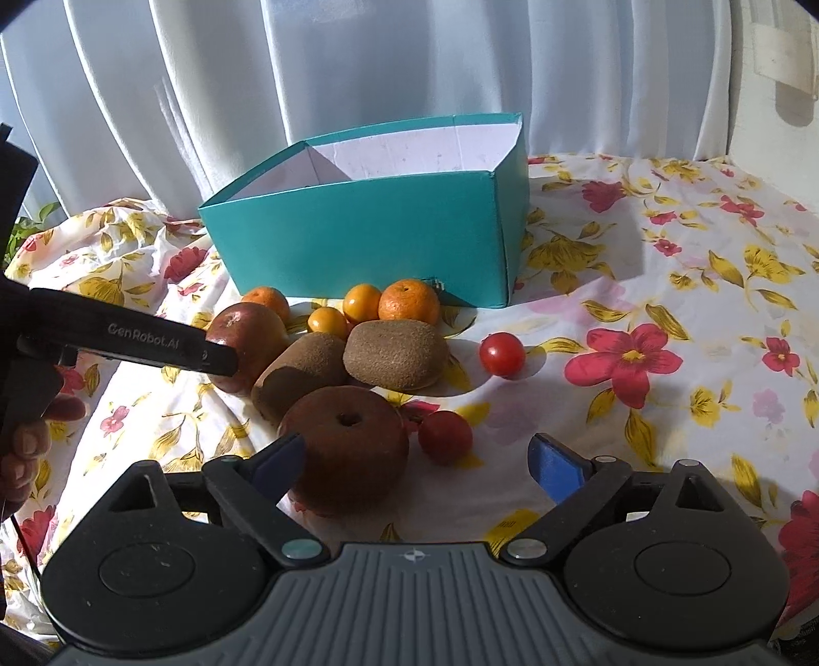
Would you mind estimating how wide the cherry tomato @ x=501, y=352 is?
approx. 0.027 m
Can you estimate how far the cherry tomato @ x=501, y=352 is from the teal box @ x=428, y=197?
approx. 0.108 m
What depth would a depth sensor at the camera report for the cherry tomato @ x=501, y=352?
approx. 0.225 m
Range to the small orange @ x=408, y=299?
approx. 0.261 m
